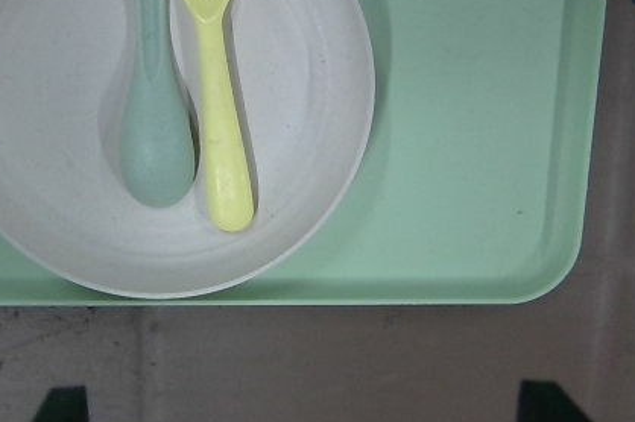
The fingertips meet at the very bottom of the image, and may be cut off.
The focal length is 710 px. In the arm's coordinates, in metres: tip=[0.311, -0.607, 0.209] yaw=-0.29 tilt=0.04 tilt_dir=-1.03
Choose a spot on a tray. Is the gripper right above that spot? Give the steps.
Tray: pixel (471, 9)
Spot straight below the gripper: (263, 215)
Error right in the image ≈ 0.102 m
Error up in the image ≈ 0.098 m
Image right, in the arm's axes = (cos(yaw), sin(yaw)) = (cos(-0.29), sin(-0.29)) = (0.958, -0.286)
Image up, in the arm's axes = (-sin(yaw), cos(yaw)) = (0.286, 0.958)
Move = error right × image right + error up × image up = 0.102 × (0.958, -0.286) + 0.098 × (0.286, 0.958) = (0.126, 0.065) m
Target = tip + move = (0.311, -0.607) + (0.126, 0.065) = (0.437, -0.542) m
Distance to move = √(0.126² + 0.065²) = 0.142 m
Lined up (within 0.02 m)? 0.142 ≥ 0.02, so no
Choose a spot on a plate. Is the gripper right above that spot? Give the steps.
Plate: pixel (29, 87)
Spot straight below the gripper: (263, 215)
Error right in the image ≈ -0.110 m
Error up in the image ≈ 0.066 m
Image right, in the arm's axes = (cos(yaw), sin(yaw)) = (cos(-0.29), sin(-0.29)) = (0.958, -0.286)
Image up, in the arm's axes = (-sin(yaw), cos(yaw)) = (0.286, 0.958)
Move = error right × image right + error up × image up = -0.110 × (0.958, -0.286) + 0.066 × (0.286, 0.958) = (-0.087, 0.095) m
Target = tip + move = (0.311, -0.607) + (-0.087, 0.095) = (0.224, -0.512) m
Distance to move = √((-0.087)² + 0.095²) = 0.129 m
Lined up (within 0.02 m)? 0.129 ≥ 0.02, so no
